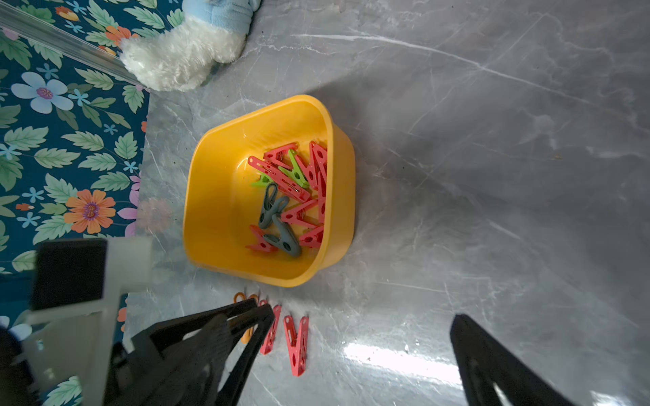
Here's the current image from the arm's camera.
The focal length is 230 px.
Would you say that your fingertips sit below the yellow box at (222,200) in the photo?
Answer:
yes
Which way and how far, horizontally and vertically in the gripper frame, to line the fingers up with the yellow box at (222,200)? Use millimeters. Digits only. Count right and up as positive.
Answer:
(-168, -65)
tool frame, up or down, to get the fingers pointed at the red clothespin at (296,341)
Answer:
down
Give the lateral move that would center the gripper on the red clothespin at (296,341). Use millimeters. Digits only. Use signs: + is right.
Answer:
-45
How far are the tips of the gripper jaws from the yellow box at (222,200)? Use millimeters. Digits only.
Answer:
296
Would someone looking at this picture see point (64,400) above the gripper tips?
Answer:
no
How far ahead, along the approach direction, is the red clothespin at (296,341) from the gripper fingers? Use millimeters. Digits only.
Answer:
101
